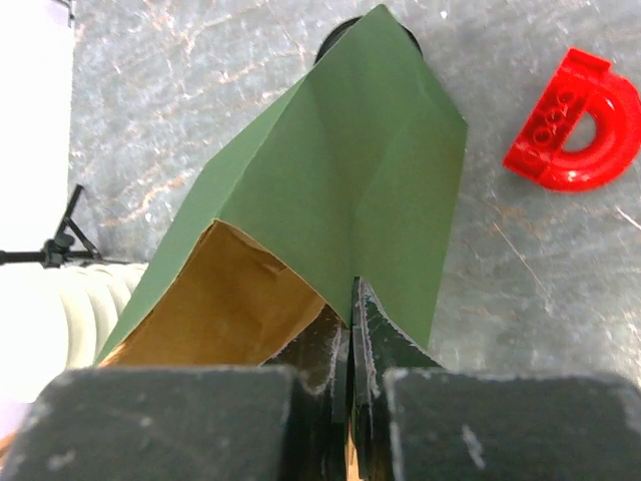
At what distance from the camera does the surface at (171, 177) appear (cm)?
55.2 centimetres
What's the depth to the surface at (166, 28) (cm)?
56.0 centimetres
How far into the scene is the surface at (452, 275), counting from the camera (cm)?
36.7 centimetres
